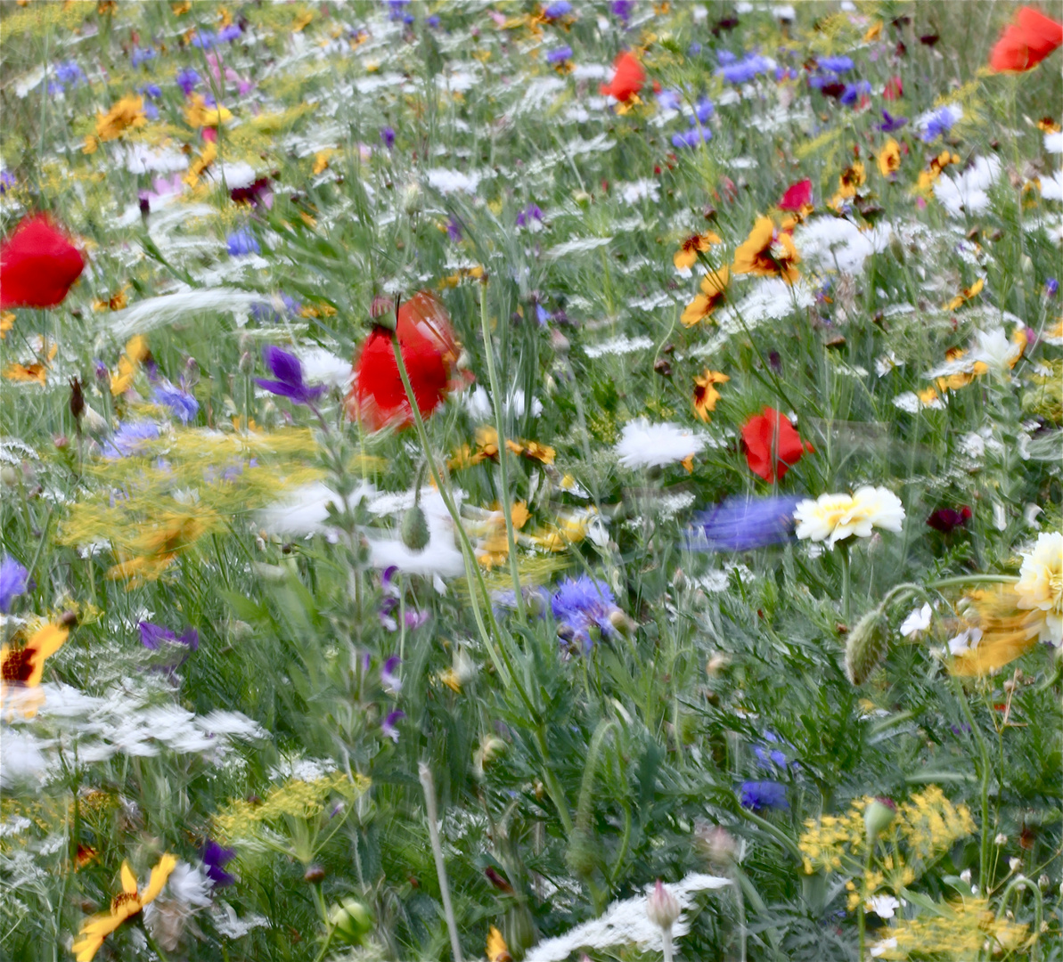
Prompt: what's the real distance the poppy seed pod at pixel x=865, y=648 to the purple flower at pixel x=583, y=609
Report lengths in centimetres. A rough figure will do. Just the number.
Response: 16

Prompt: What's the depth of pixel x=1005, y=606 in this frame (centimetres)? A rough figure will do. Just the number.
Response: 53

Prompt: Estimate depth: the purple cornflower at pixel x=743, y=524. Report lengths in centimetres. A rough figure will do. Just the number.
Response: 73

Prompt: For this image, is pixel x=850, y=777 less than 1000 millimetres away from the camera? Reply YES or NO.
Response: YES

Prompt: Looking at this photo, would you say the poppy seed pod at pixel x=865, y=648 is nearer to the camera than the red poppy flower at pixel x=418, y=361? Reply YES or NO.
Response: YES

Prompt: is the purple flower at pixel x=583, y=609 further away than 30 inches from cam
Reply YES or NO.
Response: NO

